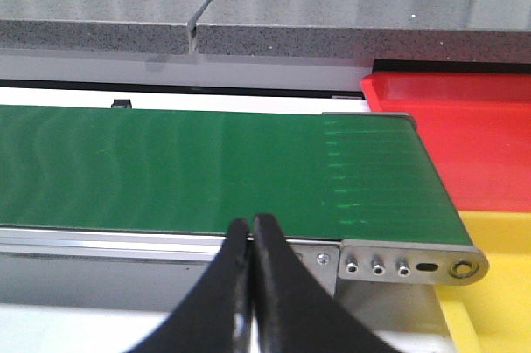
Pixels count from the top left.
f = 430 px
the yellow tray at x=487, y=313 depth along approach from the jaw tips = 12.6 centimetres.
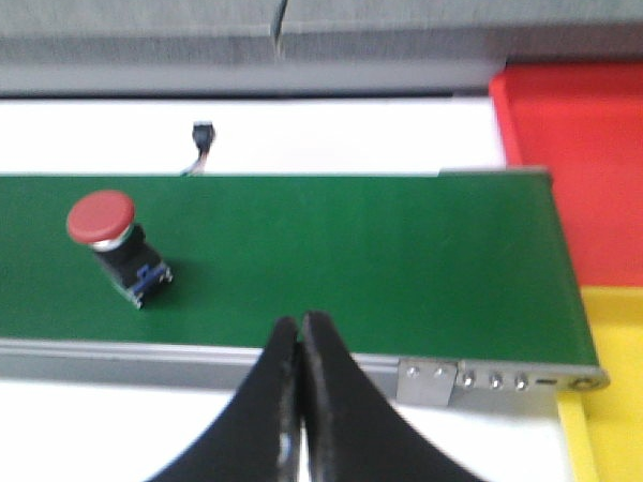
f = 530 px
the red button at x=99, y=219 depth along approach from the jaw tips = 18.2 centimetres.
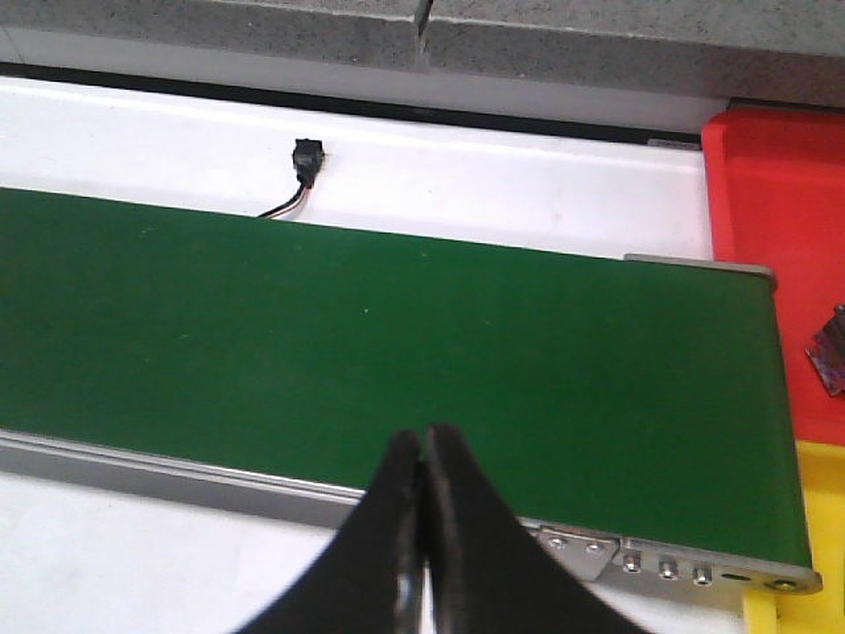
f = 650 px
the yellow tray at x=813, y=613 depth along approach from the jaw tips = 14.6 centimetres.
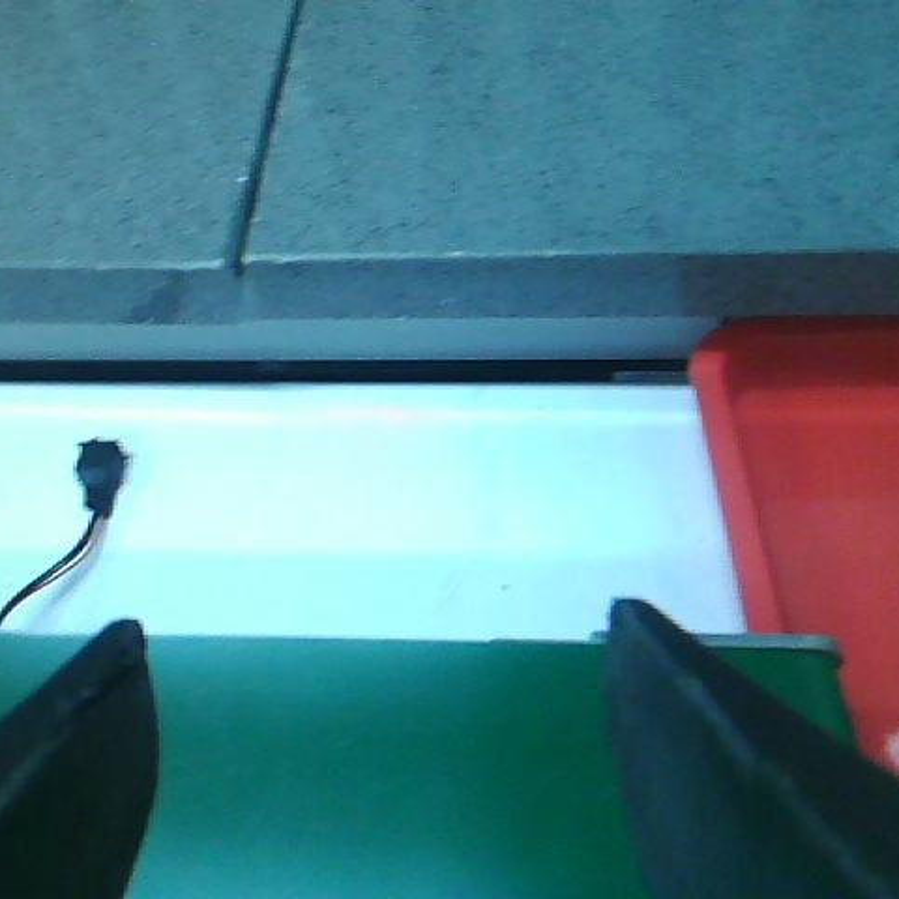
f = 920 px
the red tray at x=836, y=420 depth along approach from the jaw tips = 30.5 centimetres.
